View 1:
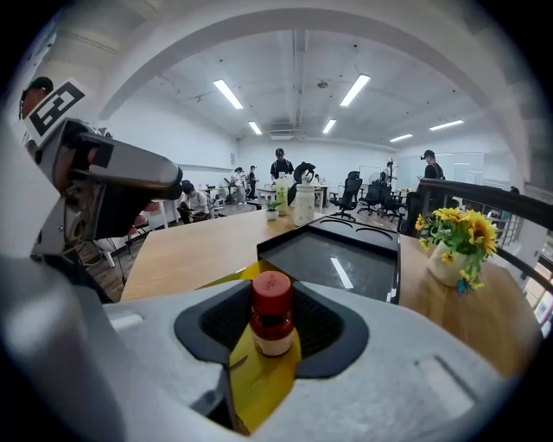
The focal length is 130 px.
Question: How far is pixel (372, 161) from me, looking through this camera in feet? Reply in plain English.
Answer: I'd say 15.2 ft.

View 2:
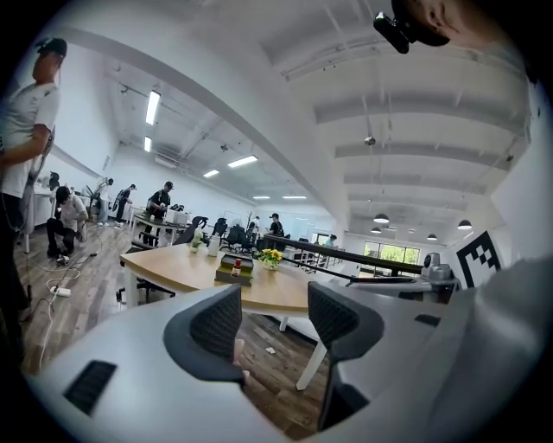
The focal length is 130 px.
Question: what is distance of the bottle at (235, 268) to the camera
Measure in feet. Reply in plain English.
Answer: 2.2 ft, roughly.

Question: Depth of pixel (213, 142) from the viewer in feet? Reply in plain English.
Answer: That's 12.2 ft.

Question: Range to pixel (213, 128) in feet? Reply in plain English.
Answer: It's 9.5 ft away.

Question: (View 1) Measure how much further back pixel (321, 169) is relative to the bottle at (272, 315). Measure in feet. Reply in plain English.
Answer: Just about 16.6 ft.

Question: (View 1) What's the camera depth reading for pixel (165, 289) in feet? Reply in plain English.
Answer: The camera is 0.6 ft from pixel (165, 289).

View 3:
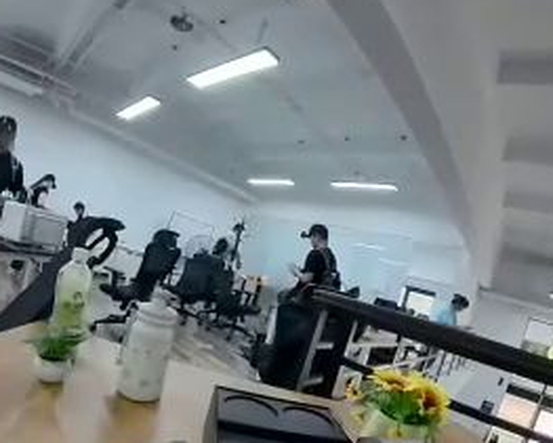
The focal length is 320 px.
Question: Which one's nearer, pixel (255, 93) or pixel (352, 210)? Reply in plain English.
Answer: I'd say pixel (255, 93).

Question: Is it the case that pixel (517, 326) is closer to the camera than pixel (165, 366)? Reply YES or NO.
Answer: NO

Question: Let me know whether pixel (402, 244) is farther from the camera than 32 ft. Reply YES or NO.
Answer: NO

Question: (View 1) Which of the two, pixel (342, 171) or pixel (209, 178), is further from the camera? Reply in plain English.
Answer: That's pixel (342, 171).

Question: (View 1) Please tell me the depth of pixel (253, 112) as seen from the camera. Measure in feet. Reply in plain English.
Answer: Roughly 12.2 ft from the viewpoint.

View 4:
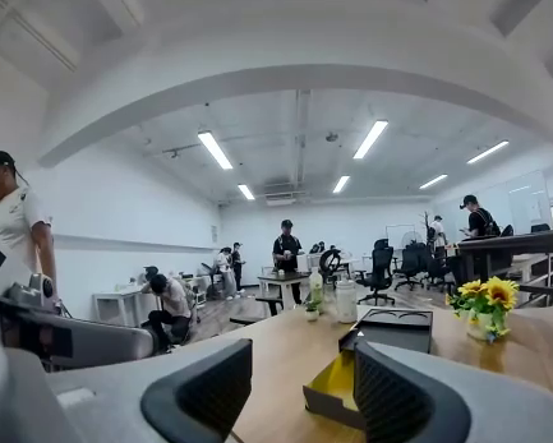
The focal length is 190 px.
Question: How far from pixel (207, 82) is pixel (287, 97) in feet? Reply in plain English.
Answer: It comes to 7.0 ft.

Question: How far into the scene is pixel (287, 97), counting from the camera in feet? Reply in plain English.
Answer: Roughly 9.4 ft from the viewpoint.

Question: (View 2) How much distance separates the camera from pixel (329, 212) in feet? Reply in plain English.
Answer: Approximately 13.5 ft.

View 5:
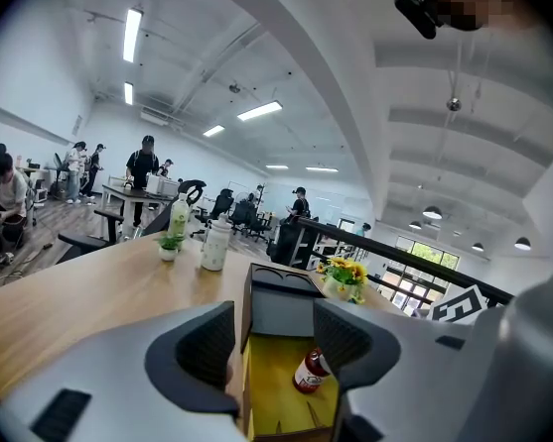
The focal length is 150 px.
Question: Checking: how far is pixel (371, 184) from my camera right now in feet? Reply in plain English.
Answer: 9.0 ft from the camera.

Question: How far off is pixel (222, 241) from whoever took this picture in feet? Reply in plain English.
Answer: Maybe 1.5 ft.

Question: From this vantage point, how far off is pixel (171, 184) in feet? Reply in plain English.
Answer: It's about 6.2 ft away.

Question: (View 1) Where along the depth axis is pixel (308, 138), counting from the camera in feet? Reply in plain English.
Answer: I'd say 16.3 ft.

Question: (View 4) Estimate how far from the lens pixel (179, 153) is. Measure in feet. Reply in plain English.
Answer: Estimated at 12.7 ft.

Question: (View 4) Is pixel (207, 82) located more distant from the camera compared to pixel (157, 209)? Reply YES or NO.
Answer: NO

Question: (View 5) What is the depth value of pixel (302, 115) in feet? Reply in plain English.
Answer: 10.9 ft.

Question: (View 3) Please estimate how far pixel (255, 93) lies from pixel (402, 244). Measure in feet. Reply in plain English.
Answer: About 10.6 ft, straight-line.

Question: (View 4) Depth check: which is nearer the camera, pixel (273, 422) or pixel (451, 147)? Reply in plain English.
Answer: Pixel (273, 422) is nearer the lens.

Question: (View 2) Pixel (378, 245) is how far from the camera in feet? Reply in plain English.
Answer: 16.9 ft, roughly.

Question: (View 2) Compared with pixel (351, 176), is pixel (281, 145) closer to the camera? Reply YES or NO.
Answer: YES

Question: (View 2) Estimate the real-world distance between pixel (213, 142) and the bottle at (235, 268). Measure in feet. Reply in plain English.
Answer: roughly 15.1 ft

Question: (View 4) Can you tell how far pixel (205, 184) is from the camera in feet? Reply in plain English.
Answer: 18.0 ft, roughly.

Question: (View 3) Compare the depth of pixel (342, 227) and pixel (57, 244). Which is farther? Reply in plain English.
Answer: Pixel (342, 227), it's more distant.

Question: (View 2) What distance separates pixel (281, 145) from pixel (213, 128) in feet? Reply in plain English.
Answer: Around 8.6 ft.

